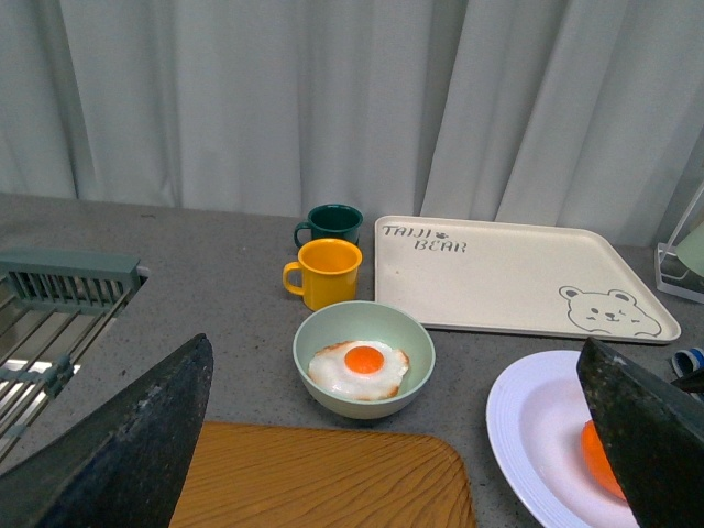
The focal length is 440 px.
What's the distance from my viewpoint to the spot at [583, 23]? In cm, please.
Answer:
Roughly 55.3 cm.
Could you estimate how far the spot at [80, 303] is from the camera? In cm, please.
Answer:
About 63.4 cm.
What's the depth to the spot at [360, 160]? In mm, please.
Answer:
699 mm from the camera.
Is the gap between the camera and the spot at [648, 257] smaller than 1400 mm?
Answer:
yes
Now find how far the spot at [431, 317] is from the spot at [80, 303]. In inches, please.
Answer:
I get 19.7 in.
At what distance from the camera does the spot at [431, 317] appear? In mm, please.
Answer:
About 549 mm from the camera.
